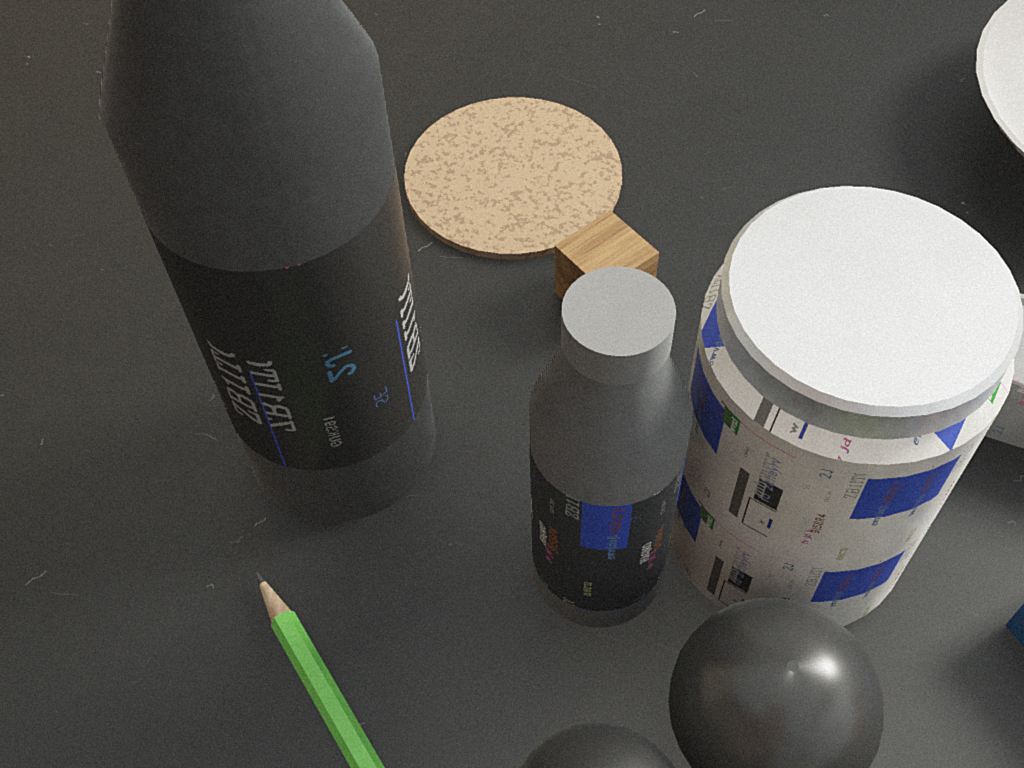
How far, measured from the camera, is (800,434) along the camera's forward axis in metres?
0.31

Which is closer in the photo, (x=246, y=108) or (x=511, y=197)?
(x=246, y=108)

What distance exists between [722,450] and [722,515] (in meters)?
0.03

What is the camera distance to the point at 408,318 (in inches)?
14.89

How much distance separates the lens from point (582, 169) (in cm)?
53.8

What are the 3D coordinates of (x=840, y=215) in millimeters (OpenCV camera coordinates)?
(96, -49, 328)

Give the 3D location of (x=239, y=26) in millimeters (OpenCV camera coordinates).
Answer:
(-65, -85, 267)

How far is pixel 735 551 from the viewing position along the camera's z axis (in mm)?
371

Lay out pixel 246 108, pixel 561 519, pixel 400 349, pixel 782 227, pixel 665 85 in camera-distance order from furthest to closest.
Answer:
pixel 665 85, pixel 400 349, pixel 561 519, pixel 782 227, pixel 246 108

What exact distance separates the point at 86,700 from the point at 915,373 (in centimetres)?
30.0

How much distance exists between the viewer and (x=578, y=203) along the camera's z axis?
525mm

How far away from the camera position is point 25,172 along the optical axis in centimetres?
55.2

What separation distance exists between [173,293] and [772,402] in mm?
302

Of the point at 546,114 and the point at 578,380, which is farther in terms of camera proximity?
the point at 546,114

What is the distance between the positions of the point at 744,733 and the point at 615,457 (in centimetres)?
9.1

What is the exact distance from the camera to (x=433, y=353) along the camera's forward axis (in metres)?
0.48

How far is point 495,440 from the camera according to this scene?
0.46 meters
